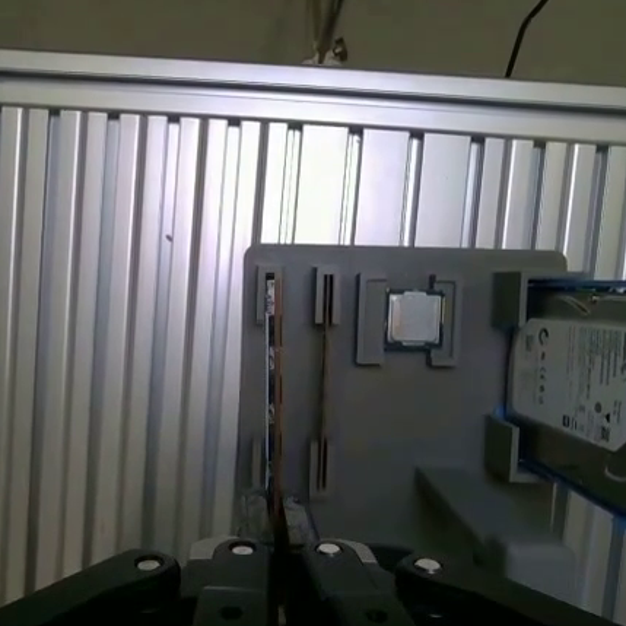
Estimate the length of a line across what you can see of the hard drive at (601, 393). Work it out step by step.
Physical size ≈ 10.3 cm
Edge pixels: (601, 288), (601, 504)
Size in pixels = 504 - 288 = 216 px
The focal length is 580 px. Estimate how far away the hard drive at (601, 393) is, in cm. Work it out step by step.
Distance = focal length × physical size / size in pixels = 580 × 10.3 / 216 = 27.7 cm
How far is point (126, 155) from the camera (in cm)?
37.6
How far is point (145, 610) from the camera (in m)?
0.103
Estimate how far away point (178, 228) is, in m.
0.377
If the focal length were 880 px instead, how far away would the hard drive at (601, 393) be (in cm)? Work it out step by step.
Distance = focal length × physical size / size in pixels = 880 × 10.3 / 216 = 42.0 cm
